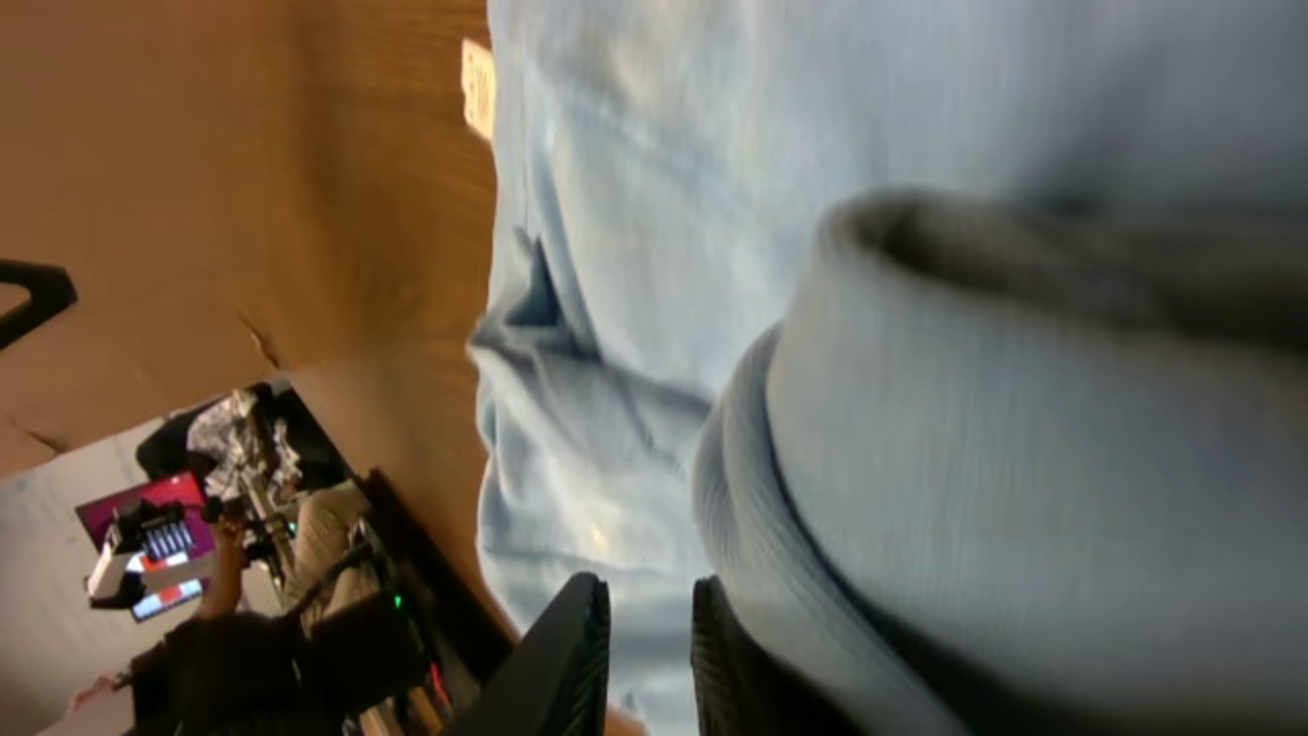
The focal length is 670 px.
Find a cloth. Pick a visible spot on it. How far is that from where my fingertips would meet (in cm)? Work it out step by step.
Where the fingertips would meet: pixel (647, 609), depth ≈ 9.5 cm
Cloth: pixel (1002, 463), depth ≈ 5.9 cm
Forward = object depth - fingertip depth = 5.9 - 9.5 = -3.6 cm
Right of the fingertips ≈ 3.2 cm
Down from the fingertips ≈ -2.6 cm
Straight-line distance = √(forward² + right² + down²) = √((-3.6)² + 3.2² + (-2.6)²) = 5.5 cm
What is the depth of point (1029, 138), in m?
0.080
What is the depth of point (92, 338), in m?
0.726
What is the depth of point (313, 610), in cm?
42.1
